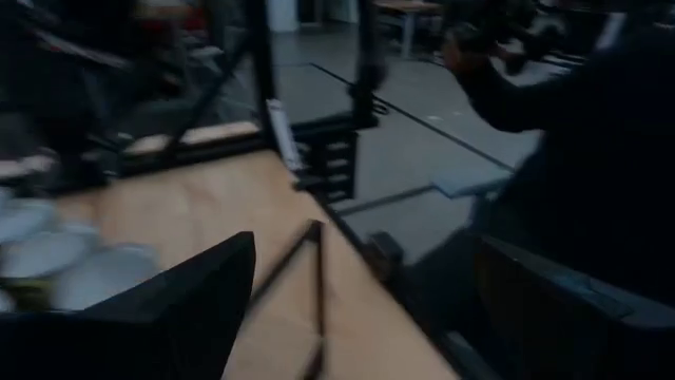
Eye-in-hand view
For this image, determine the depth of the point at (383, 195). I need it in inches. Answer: 82.1 inches
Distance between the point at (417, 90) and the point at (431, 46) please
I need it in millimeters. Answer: 1568 millimeters
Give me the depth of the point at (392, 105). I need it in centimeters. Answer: 338.6 centimeters
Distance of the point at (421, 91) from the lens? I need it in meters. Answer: 3.764 meters
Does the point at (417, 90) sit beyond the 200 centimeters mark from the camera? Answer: yes
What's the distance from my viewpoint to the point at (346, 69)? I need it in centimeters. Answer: 444.1 centimeters
